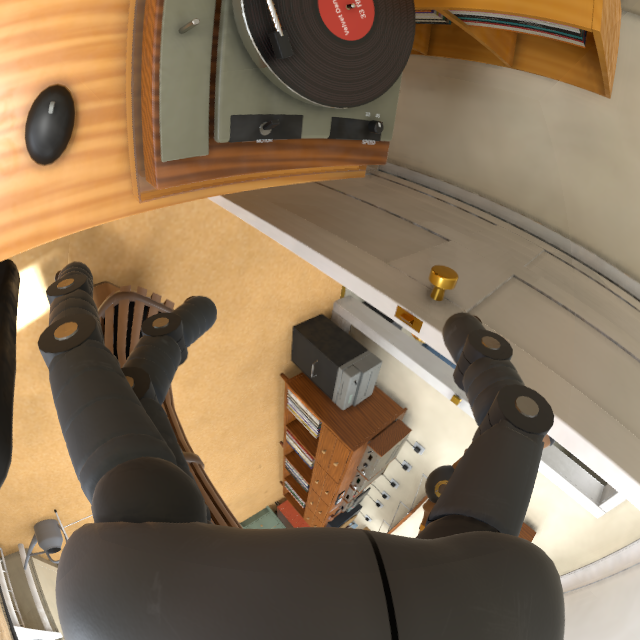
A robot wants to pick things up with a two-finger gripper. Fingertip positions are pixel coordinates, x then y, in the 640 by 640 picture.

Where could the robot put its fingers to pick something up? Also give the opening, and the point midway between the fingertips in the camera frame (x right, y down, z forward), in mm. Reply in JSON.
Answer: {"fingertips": [[19, 125], [82, 126]], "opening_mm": 86, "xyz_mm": [-321, -232, 240]}

